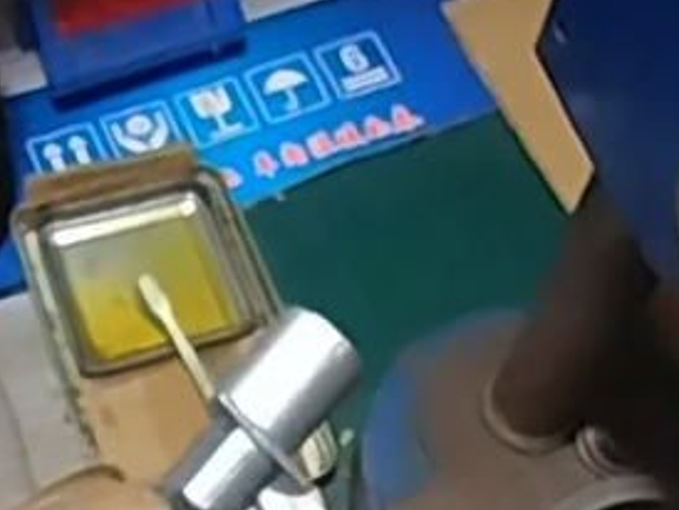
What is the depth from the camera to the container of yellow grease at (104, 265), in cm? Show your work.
Edge pixels: (26, 282), (246, 222)
Real span across the view ≈ 11.7 cm
Span in pixels = √((246 - 26)² + (282 - 222)²) = 228 px
Focal length ≈ 1490 px
Distance from the camera = focal length × real span / span in pixels = 1490 × 11.7 / 228 = 76.5 cm
